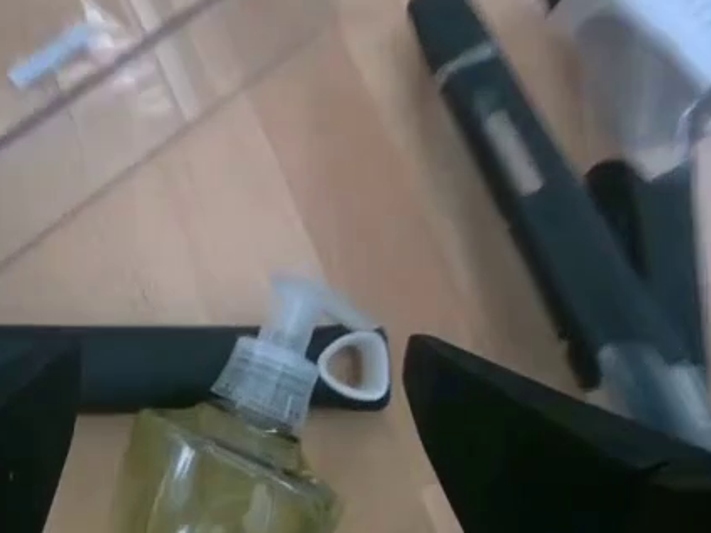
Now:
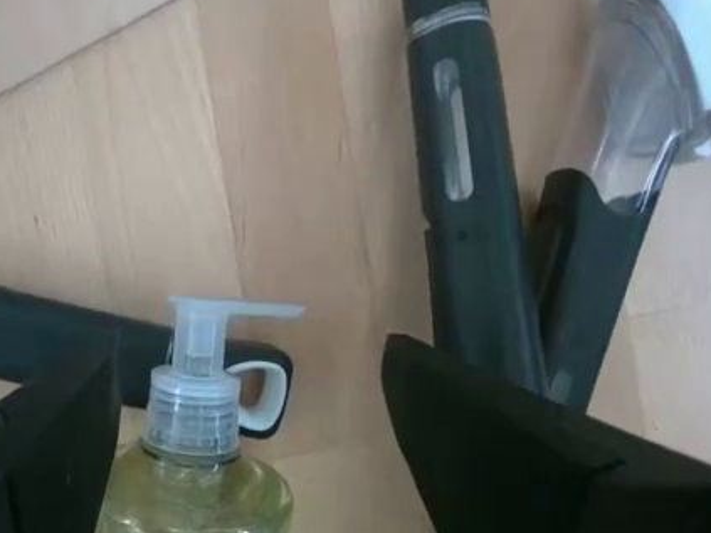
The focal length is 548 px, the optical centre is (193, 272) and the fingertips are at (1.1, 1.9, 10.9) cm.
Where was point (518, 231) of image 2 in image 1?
[594, 209]
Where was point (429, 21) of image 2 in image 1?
[453, 66]
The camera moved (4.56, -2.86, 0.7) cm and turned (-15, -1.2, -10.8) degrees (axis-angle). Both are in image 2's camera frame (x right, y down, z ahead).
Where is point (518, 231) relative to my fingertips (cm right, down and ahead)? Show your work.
Same point in image 1: (594, 209)
Lens distortion: small
Corrected for the turn = (594, 209) rotated by (15, 1.2, 10.8) degrees = (651, 140)
Disparity in x = 651 - 518 = 133 px
Pixels from centre = 651 - 193 = 458 px
Depth = (focal length * move right - pixels from centre * move ahead) / disparity = (548 * 4.56 - 458 * 0.7) / 133 = (2498.88 - 320.6) / 133 = 2178.28 / 133 = 16.4 cm
Right of the camera = (x - centre x) * depth / focal length = (518 - 193) * 16.4 / 548 = 9.7 cm
Down from the camera = (y - centre y) * depth / focal length = (231 - 272) * 16.4 / 548 = -1.2 cm
Offset = (right, down, depth) - fingertips = (9.7, -1.2, 16.4) - (1.1, 1.9, 10.9) = (8.6, -3.1, 5.5) cm
Would closing now pinch that exact spot? no
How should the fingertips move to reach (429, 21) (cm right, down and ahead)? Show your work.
Same point in image 1: (453, 66)
Lens distortion: small
Corrected for the turn = (453, 66) rotated by (15, 1.2, 10.8) degrees = (558, -57)
Disparity in x = 558 - 429 = 129 px
Pixels from centre = 558 - 193 = 365 px
Depth = (focal length * move right - pixels from centre * move ahead) / disparity = (548 * 4.56 - 365 * 0.7) / 129 = (2498.88 - 255.5) / 129 = 2243.38 / 129 = 17.4 cm
Right of the camera ≈ 7.6 cm
Down from the camera ≈ -8.1 cm
Offset = (right, down, depth) - fingertips = (7.6, -8.1, 17.4) - (1.1, 1.9, 10.9) = (6.5, -10.0, 6.5) cm
Would closing now pinch that exact spot? no
